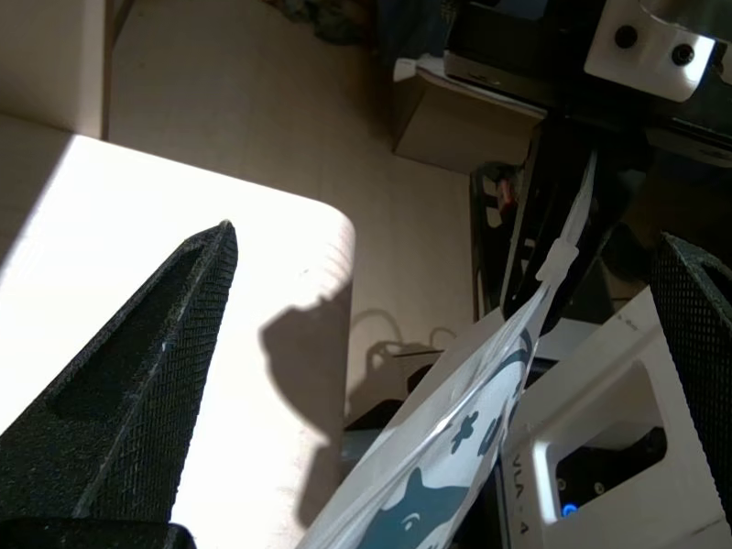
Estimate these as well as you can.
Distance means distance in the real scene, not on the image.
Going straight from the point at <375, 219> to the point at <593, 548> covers 1298 mm.
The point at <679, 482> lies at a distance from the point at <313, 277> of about 252 mm.
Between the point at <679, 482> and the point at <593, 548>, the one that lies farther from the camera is the point at <593, 548>.
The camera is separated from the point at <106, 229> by 376 mm.
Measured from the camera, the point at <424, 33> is 1401 mm away.
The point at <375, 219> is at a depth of 1622 mm.
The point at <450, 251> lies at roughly 1650 mm from the camera.
